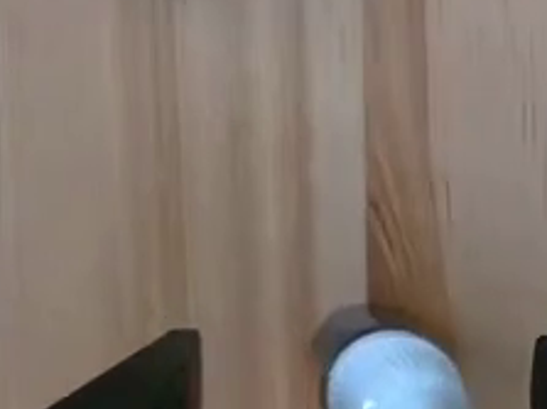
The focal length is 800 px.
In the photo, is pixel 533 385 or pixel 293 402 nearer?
pixel 533 385

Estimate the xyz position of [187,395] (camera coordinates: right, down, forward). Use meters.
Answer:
(-0.010, 0.023, 0.094)

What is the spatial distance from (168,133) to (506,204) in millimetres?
58

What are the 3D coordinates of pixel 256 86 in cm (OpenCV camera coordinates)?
(-0.3, -1.9, 13.2)

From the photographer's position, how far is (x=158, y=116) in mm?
131

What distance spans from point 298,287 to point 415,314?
0.020m

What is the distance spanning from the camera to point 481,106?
133mm

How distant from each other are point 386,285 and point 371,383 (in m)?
0.039

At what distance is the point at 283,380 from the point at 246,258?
0.070 ft

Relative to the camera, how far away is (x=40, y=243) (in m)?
0.131

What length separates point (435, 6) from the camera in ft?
0.434

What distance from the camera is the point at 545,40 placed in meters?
0.133

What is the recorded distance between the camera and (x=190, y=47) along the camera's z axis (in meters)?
0.131

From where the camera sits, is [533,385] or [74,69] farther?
[74,69]

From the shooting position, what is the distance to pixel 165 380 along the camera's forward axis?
87mm

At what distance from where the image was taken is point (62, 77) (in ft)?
0.430

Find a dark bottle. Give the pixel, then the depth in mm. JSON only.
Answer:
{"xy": [396, 400], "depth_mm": 90}

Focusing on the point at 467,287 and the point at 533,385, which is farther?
the point at 467,287
